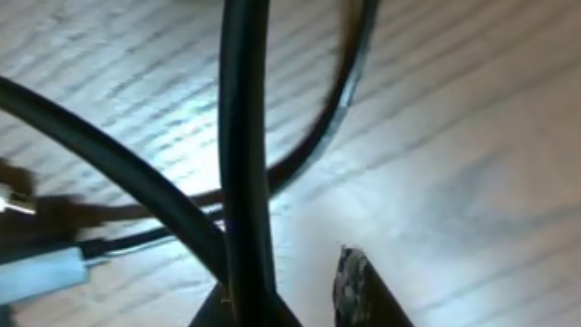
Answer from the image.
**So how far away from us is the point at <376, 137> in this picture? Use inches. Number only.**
6.2

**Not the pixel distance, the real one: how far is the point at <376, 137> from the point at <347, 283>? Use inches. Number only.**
3.0

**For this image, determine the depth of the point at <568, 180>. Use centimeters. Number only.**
18.4

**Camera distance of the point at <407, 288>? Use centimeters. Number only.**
19.5

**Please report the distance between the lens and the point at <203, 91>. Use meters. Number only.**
0.140

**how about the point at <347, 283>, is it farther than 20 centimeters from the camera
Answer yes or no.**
No

